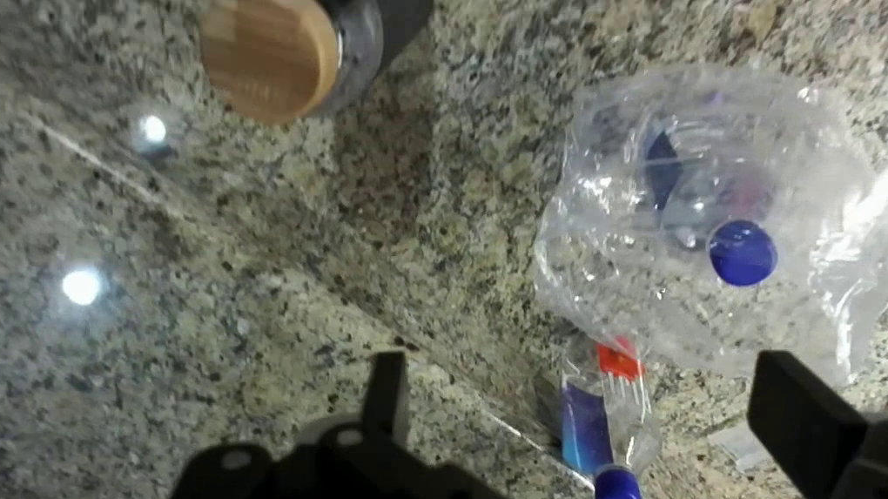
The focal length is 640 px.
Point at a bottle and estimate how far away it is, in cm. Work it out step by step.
Pixel: (609, 428)
Endpoints: (561, 422), (655, 422)
Apparent span = 655 - 561 = 94 px
Real span ≈ 7.4 cm
Distance = focal length * real span / apparent span = 640 * 7.4 / 94 = 50.4 cm
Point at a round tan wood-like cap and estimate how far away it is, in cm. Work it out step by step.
Pixel: (269, 37)
Endpoints: (203, 62), (338, 62)
Apparent span = 338 - 203 = 135 px
Real span ≈ 5.1 cm
Distance = focal length * real span / apparent span = 640 * 5.1 / 135 = 24.2 cm
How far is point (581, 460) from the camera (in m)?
0.50
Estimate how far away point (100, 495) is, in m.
0.57
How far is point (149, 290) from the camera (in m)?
0.44
